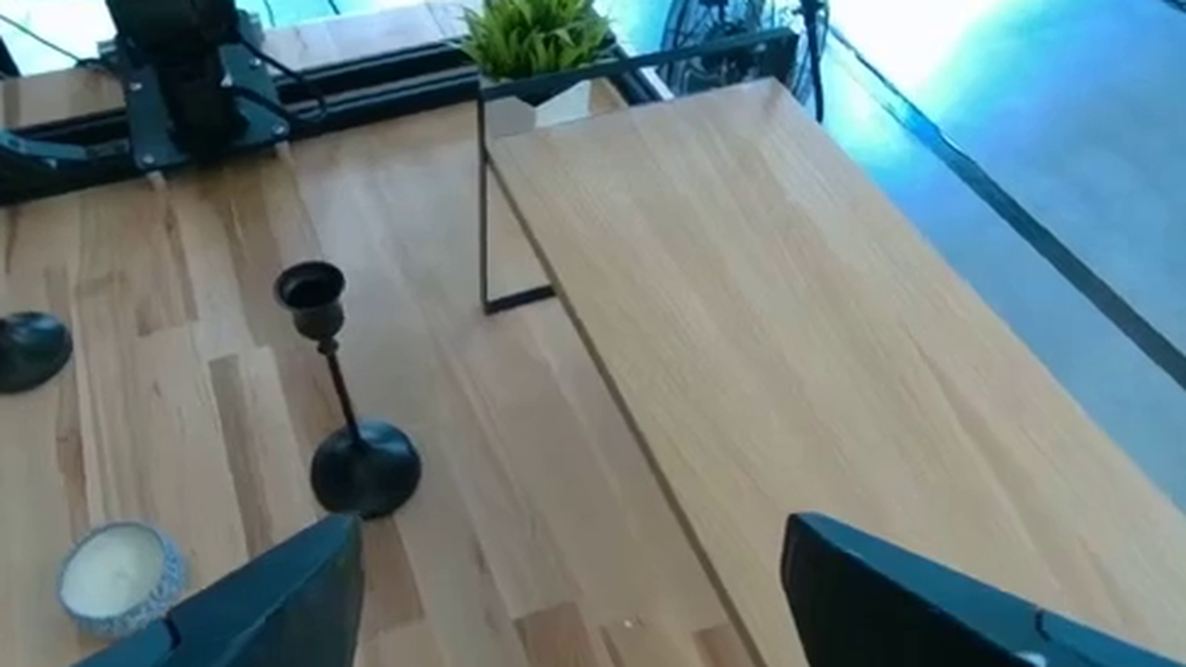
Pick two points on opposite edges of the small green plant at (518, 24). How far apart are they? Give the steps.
True span ≈ 10.7 cm
Edges: (466, 24), (607, 24)
Span in the image = 607 - 466 = 141 px
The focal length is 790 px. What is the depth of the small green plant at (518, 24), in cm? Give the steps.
Depth = focal length × true span / span in the image = 790 × 10.7 / 141 = 60.0 cm
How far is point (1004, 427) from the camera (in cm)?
35.3
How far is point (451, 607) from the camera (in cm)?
45.4
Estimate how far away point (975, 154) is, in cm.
204.6
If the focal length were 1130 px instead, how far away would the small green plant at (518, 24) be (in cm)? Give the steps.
Depth = focal length × true span / span in the image = 1130 × 10.7 / 141 = 85.8 cm
